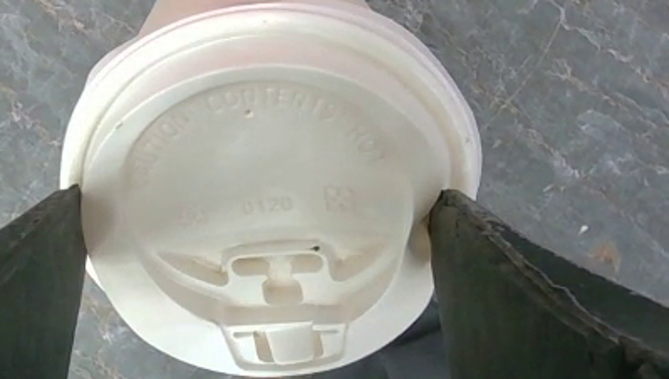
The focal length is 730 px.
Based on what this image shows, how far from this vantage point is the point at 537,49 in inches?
14.69

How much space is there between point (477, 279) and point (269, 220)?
0.05 meters

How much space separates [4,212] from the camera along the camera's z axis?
351 millimetres

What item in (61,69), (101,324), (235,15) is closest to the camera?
(235,15)

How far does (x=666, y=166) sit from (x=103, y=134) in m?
0.35

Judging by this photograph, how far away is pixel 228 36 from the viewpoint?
13.0cm

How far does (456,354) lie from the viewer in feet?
0.44

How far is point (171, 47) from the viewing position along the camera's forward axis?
0.427ft

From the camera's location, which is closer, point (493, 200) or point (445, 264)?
point (445, 264)

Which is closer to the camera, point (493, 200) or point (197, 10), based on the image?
point (197, 10)

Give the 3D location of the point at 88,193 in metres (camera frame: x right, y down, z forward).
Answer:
(-0.049, 0.001, 0.141)

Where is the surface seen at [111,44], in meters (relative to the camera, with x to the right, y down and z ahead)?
(-0.107, -0.069, 0.334)

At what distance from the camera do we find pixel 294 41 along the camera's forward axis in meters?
0.13

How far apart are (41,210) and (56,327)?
0.067 feet

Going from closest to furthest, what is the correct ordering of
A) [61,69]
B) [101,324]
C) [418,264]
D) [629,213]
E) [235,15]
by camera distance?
[235,15], [418,264], [61,69], [101,324], [629,213]

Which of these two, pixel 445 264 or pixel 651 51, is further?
pixel 651 51

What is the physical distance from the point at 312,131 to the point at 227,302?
0.05 metres

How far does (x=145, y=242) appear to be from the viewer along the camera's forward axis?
14.9 cm

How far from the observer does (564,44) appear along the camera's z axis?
14.76 inches

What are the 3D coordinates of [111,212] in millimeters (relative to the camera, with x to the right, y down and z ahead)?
(-45, 5, 144)

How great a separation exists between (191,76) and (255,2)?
18 millimetres

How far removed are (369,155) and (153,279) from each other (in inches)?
2.06

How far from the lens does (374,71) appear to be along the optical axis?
0.446 feet
